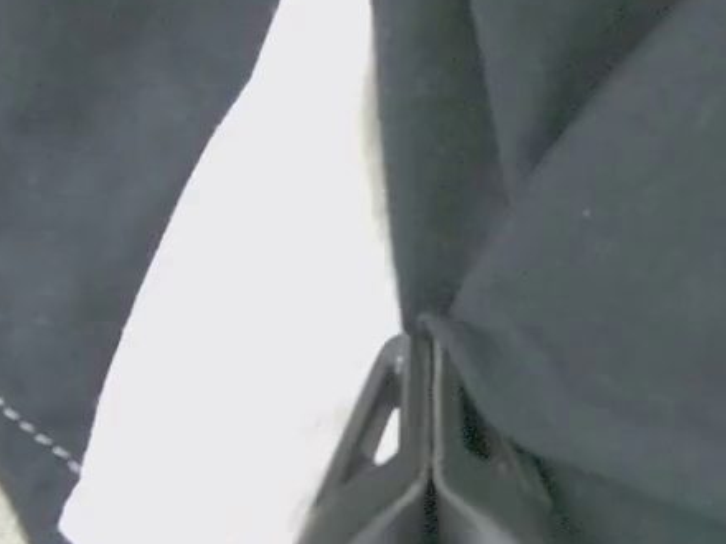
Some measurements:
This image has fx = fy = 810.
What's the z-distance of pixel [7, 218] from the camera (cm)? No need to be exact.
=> Pixel [7, 218] sits about 15 centimetres away.
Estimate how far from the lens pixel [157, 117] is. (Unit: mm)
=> Its depth is about 140 millimetres.
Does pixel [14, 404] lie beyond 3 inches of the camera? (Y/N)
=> Y
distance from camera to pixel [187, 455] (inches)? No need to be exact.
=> Its depth is about 5 inches.
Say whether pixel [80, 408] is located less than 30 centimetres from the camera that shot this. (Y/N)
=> Y
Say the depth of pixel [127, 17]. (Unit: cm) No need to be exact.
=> Roughly 14 centimetres.
